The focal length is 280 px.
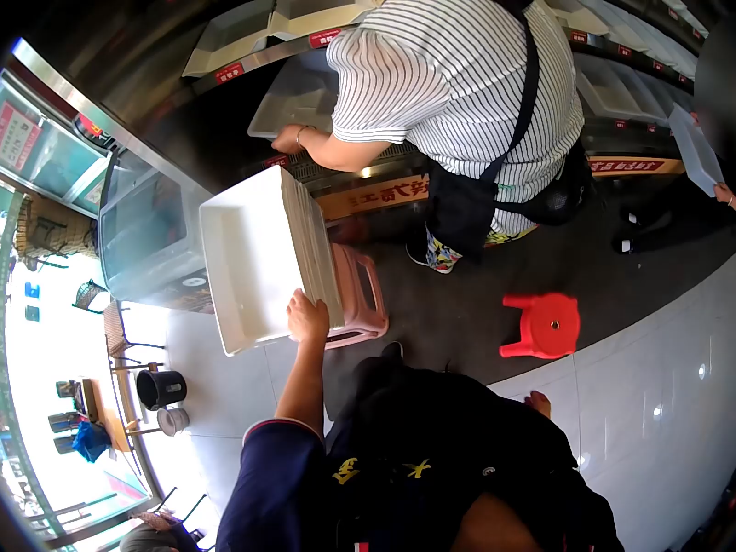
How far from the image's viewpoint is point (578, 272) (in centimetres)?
142.8

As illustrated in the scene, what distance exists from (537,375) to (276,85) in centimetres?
171.2

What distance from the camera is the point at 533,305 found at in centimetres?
102.5

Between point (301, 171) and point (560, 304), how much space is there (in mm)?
1155

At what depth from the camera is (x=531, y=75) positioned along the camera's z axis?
21.4 cm

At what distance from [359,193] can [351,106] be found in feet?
1.940

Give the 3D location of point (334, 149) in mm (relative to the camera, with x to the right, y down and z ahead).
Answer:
(-60, -217, 450)

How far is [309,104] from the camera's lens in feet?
2.621

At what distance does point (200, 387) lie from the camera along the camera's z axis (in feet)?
5.073

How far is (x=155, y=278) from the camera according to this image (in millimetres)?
792

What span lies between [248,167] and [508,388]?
4.956 feet

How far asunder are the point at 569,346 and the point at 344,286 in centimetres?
98.8

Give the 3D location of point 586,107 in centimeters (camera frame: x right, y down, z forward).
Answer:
(93.3, -73.9, 78.2)

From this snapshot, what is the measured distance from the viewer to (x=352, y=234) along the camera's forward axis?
4.204 feet

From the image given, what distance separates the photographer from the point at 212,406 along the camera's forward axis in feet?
4.962

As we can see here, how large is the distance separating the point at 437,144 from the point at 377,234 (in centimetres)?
120.6

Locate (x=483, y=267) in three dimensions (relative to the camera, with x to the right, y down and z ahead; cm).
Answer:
(54.5, -3.9, 126.7)

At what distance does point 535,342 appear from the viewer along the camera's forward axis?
1013 mm
